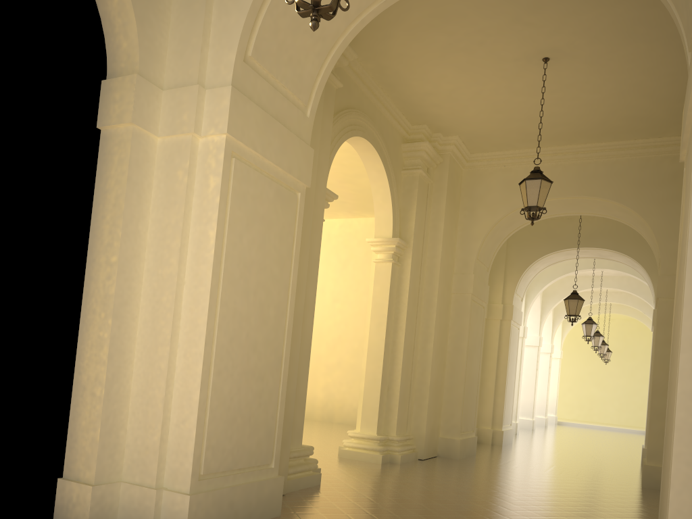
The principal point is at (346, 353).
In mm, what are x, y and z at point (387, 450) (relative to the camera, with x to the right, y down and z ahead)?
(788, 1830, 11223)

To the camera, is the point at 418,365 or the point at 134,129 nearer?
the point at 134,129

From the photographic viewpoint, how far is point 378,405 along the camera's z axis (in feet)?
37.0

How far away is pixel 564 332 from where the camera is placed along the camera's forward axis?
105ft

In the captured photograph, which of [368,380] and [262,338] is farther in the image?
[368,380]

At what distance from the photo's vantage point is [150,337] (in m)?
5.29

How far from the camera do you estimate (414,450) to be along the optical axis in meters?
12.1

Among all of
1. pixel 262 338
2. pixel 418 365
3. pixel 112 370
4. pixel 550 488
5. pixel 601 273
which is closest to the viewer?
pixel 112 370

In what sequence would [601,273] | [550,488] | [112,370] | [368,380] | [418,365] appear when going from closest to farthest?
[112,370], [550,488], [368,380], [418,365], [601,273]

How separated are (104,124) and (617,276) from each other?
75.1ft

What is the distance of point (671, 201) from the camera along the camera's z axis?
11224mm

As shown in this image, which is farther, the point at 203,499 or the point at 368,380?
the point at 368,380

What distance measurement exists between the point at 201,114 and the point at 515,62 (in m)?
5.95

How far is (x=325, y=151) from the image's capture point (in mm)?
8297

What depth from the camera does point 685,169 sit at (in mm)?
4547

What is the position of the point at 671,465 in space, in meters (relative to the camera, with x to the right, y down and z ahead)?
(1.96, 0.67, 3.56)

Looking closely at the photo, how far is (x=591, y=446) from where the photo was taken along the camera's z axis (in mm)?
19425

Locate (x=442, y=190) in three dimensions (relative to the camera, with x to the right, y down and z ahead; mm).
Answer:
(1989, -3380, 12222)

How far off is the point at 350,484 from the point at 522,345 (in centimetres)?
1481

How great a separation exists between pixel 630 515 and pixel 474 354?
18.7 ft

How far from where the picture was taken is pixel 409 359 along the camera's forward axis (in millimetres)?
11875

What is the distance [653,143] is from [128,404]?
35.5ft

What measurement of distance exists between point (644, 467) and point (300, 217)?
845 cm
